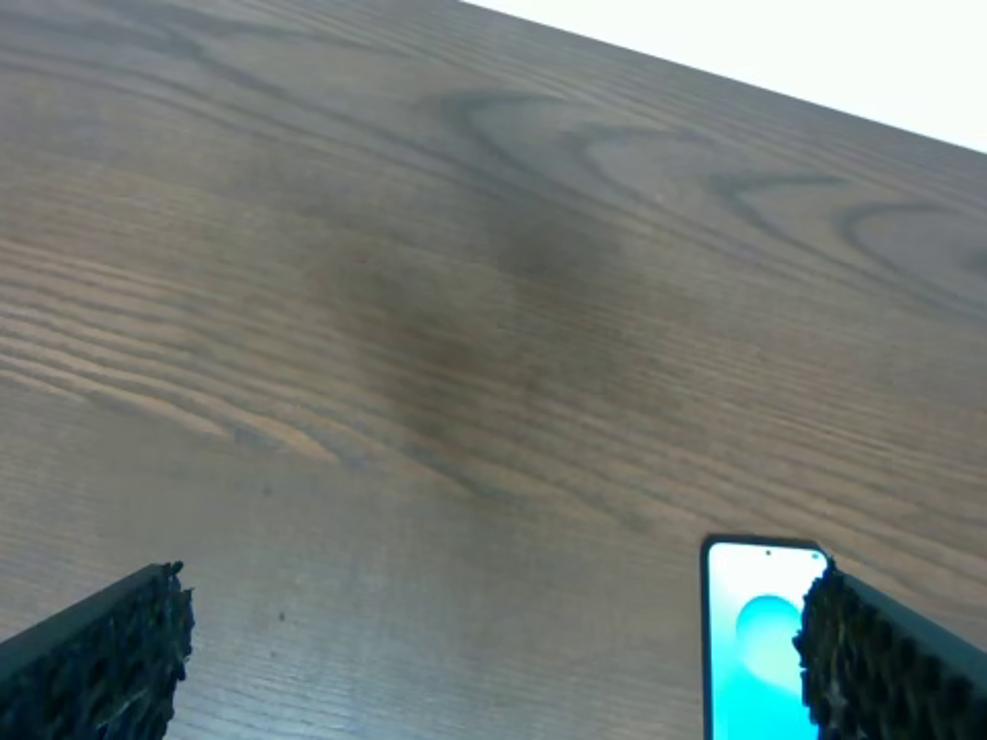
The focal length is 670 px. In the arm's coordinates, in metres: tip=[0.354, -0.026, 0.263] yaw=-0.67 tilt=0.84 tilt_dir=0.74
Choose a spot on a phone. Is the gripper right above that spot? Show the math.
Phone: pixel (759, 638)
Going straight down, the gripper lands at: (407, 620)
Error right in the image ≈ 0.191 m
Error up in the image ≈ -0.008 m
Image right, in the arm's axes = (cos(yaw), sin(yaw)) = (cos(-0.67), sin(-0.67)) = (0.784, -0.621)
Image up, in the arm's axes = (-sin(yaw), cos(yaw)) = (0.621, 0.784)
Move = error right · image right + error up · image up = 0.191 · (0.784, -0.621) + (-0.008) · (0.621, 0.784) = (0.145, -0.125) m
New position = tip + move = (0.354, -0.026) + (0.145, -0.125) = (0.499, -0.151) m
Distance to move = √(0.145² + (-0.125)²) = 0.191 m
Lined up (within 0.02 m)? 0.191 ≥ 0.02, so no
